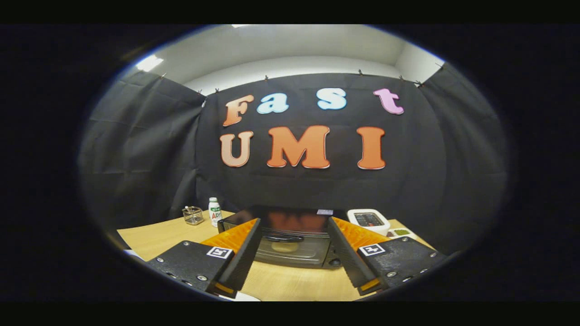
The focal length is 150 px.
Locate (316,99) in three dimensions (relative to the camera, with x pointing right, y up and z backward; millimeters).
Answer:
(130, 457, -779)

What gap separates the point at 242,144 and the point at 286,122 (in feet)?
1.056

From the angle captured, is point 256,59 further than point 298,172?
Yes

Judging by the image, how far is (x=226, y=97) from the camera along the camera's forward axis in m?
0.960

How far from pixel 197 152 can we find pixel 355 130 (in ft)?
3.810

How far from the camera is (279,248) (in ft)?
1.106

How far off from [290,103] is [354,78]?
0.477 m

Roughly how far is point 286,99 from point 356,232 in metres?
0.911

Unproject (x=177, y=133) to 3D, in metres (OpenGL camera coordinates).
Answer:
(-0.935, 0.298, -0.859)

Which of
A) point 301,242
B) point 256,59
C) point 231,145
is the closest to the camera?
point 301,242

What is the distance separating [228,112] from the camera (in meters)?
0.943

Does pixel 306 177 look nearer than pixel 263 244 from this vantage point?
No

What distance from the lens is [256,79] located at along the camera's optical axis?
1.193 metres

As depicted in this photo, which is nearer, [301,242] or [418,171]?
[301,242]

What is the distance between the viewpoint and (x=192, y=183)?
3.211 ft

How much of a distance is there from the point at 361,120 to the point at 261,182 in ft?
2.321

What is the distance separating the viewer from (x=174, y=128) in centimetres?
82.1

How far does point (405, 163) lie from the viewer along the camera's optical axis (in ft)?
2.086

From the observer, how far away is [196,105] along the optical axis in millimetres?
989

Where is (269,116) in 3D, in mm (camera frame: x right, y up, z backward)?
(-151, 351, -845)

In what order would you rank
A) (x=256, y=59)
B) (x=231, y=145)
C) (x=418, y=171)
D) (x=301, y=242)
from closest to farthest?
(x=301, y=242) → (x=418, y=171) → (x=231, y=145) → (x=256, y=59)

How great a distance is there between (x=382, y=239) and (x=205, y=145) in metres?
1.207

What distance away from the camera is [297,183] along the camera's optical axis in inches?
30.78
